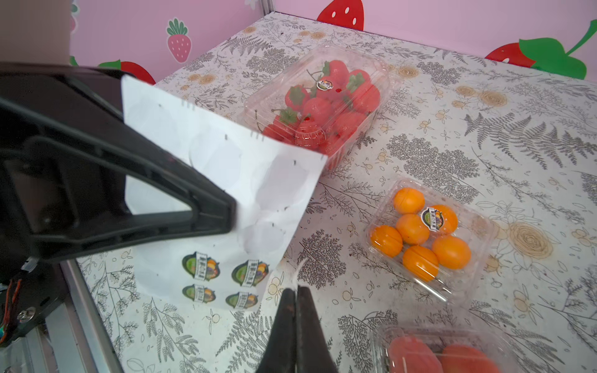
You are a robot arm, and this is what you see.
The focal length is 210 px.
(1) Is the white sticker sheet @ column 219, row 162 out past 12 centimetres from the camera? (yes/no)
Solution: No
(2) Is the spot at pixel column 431, row 296 set back farther from the camera than the strawberry box @ column 322, row 106? (yes/no)
Solution: No
(3) What is the depth value of the spot at pixel column 449, row 299? In centimetres, please. Use a full sentence.
Solution: The z-distance from the camera to the spot at pixel column 449, row 299 is 21.3 centimetres.
(4) Work out whether the spot at pixel column 326, row 240 or the spot at pixel column 172, row 260 is the more distant one. Use a full sentence.
Solution: Comparing how far the spot at pixel column 326, row 240 and the spot at pixel column 172, row 260 are from the camera, the farther is the spot at pixel column 326, row 240.
(5) Depth to the spot at pixel column 212, row 343, please. In centimetres, please. Use a full sentence.
Solution: The scene depth at the spot at pixel column 212, row 343 is 21.7 centimetres.
(6) Which is farther from the spot the photo was taken from, the spot at pixel column 511, row 122 or the spot at pixel column 344, row 285? Use a full sentence.
Solution: As for the spot at pixel column 511, row 122 and the spot at pixel column 344, row 285, the farther away is the spot at pixel column 511, row 122.
(7) For the log: distance between the white sticker sheet @ column 219, row 162 and the strawberry box @ column 322, row 106? In centimetres, please. Use a full sentence.
Solution: The segment joining the white sticker sheet @ column 219, row 162 and the strawberry box @ column 322, row 106 has a length of 25.3 centimetres.
(8) Distance, the spot at pixel column 172, row 260 to the spot at pixel column 449, row 299? In centimetres, please. Use a full sentence.
Solution: The vector from the spot at pixel column 172, row 260 to the spot at pixel column 449, row 299 has a length of 25.7 centimetres.
